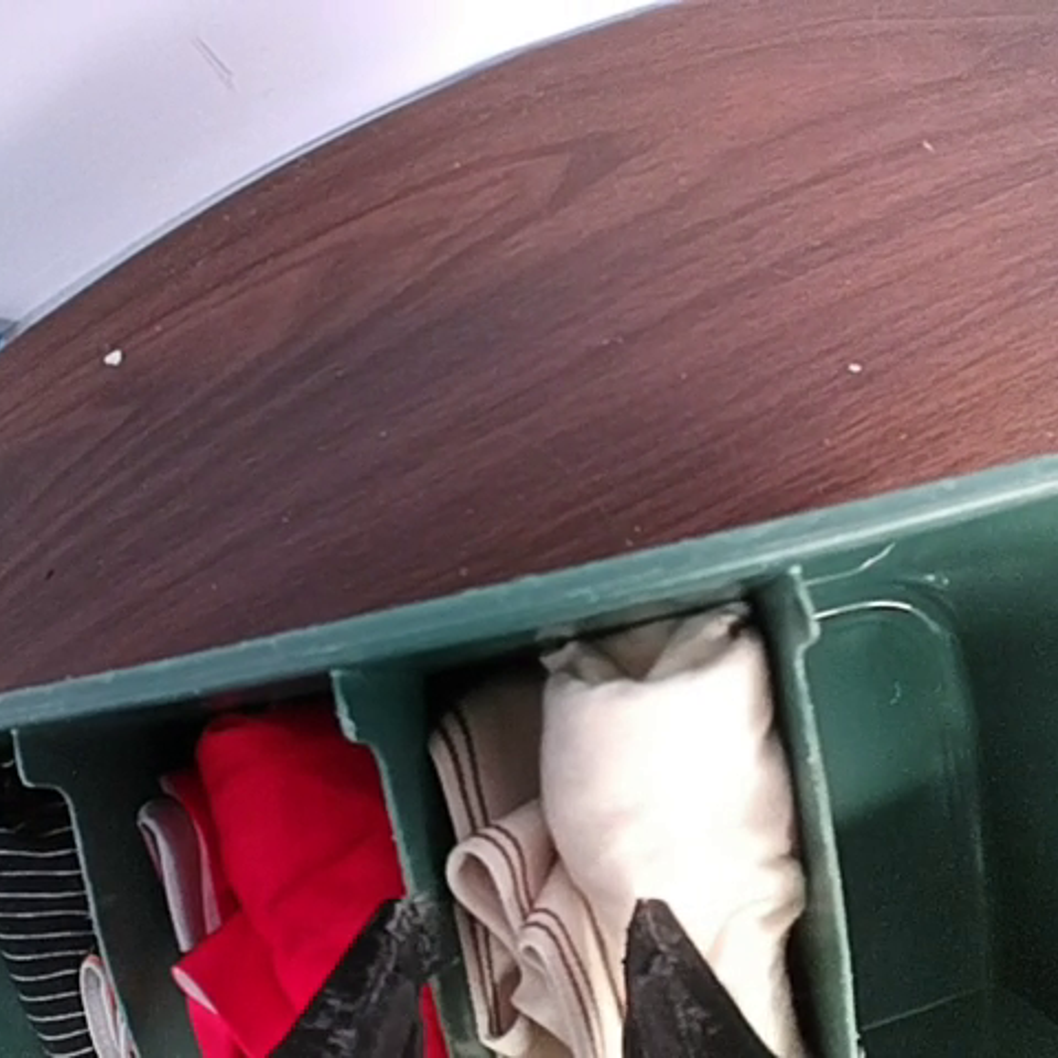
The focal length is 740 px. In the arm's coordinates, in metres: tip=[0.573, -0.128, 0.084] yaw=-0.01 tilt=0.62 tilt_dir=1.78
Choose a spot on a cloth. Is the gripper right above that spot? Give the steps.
Cloth: at (666, 792)
Where the gripper would land: (533, 909)
Offset right in the picture ≈ 0.020 m
Offset up in the picture ≈ 0.020 m
Picture right, in the arm's axes = (cos(yaw), sin(yaw)) = (cos(-0.01), sin(-0.01)) = (1.000, -0.010)
Picture up, in the arm's axes = (-sin(yaw), cos(yaw)) = (0.010, 1.000)
Move = offset right × picture right + offset up × picture up = 0.020 × (1.000, -0.010) + 0.020 × (0.010, 1.000) = (0.020, 0.020) m
Target = tip + move = (0.573, -0.128) + (0.020, 0.020) = (0.593, -0.108) m
Distance to move = √(0.020² + 0.020²) = 0.028 m
Lined up (within 0.02 m)? 0.028 ≥ 0.02, so no
